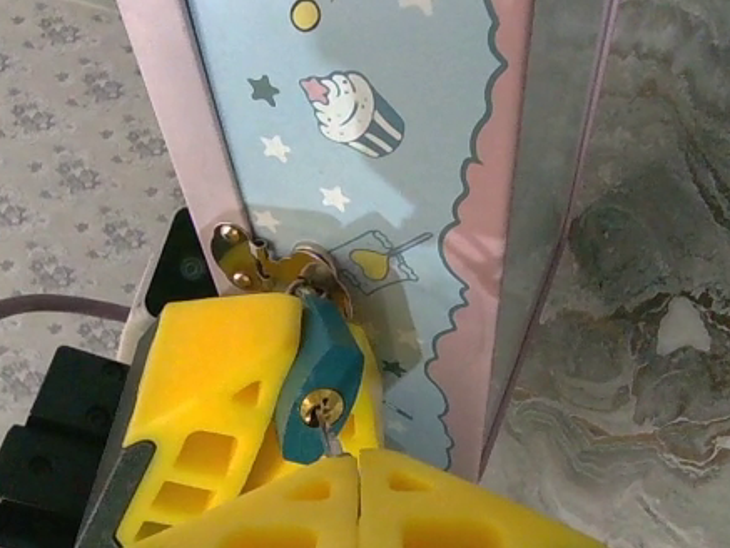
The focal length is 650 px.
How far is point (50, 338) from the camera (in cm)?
69.9
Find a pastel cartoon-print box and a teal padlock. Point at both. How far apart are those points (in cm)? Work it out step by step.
Pastel cartoon-print box: pixel (380, 127), depth ≈ 11.2 cm
Teal padlock: pixel (328, 365), depth ≈ 12.8 cm
Gap across the image ≈ 4.5 cm
Depth gap = 12.8 − 11.2 = 1.6 cm
Straight-line distance = √(gap across the image² + depth gap²) = √(4.5² + 1.6²) = 4.8 cm
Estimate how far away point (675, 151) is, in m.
0.215
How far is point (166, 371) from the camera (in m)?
0.135
